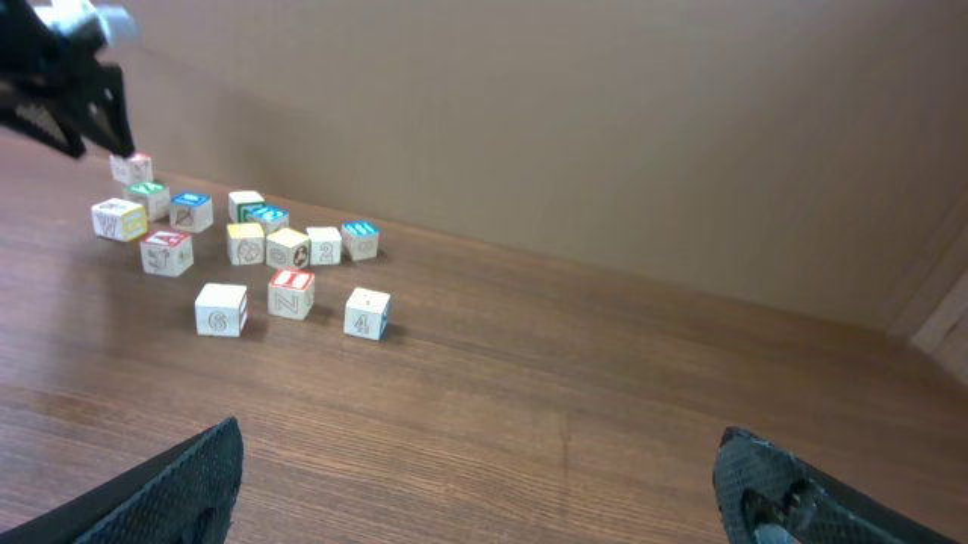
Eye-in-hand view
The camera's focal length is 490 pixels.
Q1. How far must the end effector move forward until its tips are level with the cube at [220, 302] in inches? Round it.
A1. 10 in

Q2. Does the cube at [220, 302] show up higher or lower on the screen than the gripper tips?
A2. Higher

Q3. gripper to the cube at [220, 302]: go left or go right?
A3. Left

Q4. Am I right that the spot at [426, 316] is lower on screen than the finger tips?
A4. No

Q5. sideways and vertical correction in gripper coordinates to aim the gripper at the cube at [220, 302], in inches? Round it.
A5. Left by 8 in, down by 4 in

